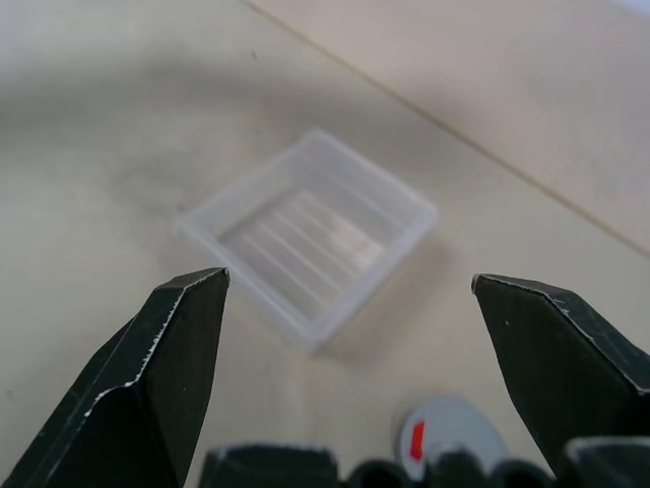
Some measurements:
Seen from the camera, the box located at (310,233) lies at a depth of 0.26 metres.
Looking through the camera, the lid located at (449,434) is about 0.19 metres away.
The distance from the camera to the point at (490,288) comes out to 0.10 metres.
